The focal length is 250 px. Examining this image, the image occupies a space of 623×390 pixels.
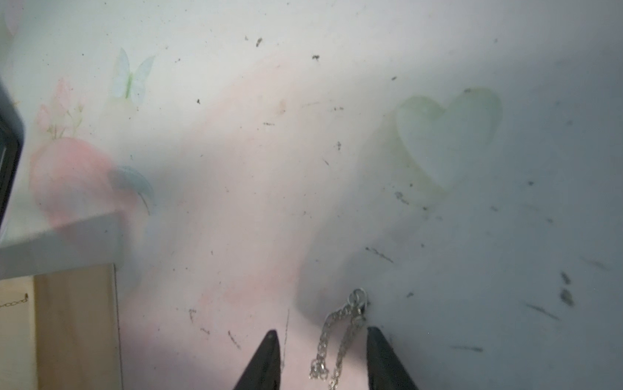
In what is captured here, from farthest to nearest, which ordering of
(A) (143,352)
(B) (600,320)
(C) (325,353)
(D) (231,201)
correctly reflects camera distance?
1. (A) (143,352)
2. (D) (231,201)
3. (C) (325,353)
4. (B) (600,320)

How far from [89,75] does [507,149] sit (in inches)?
10.55

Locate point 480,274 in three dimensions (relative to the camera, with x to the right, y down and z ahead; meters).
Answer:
(0.057, 0.025, 0.082)

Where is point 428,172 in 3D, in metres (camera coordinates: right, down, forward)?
(0.043, -0.008, 0.090)

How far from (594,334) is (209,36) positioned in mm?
197

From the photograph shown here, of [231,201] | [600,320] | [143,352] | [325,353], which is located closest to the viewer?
[600,320]

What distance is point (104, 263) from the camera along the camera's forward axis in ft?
0.582

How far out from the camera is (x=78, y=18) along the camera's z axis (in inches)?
8.01

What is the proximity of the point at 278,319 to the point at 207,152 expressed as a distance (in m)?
0.089

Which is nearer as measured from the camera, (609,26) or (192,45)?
(609,26)

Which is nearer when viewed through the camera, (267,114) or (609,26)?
(609,26)

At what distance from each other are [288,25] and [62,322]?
19.7 centimetres

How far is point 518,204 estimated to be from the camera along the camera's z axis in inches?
3.10

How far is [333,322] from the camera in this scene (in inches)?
4.09

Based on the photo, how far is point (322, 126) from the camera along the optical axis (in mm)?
109

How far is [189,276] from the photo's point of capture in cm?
14.1

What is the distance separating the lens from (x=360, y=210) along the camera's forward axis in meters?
0.101

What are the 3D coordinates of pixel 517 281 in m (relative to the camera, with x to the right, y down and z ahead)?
(0.066, 0.026, 0.078)

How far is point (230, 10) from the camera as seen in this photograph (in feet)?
0.443

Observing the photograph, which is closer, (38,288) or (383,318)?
(383,318)

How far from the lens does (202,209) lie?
0.138m

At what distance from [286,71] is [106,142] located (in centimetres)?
14.9
